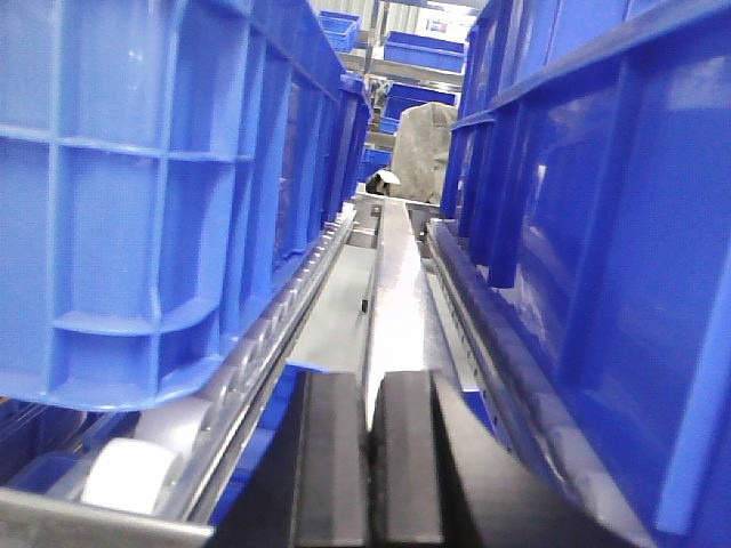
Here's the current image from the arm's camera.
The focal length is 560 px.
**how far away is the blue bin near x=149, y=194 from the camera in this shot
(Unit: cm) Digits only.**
17.5

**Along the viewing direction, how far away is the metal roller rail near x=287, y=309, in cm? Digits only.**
37.4

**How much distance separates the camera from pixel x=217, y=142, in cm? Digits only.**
20.3

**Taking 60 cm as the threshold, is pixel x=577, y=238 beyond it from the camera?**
no

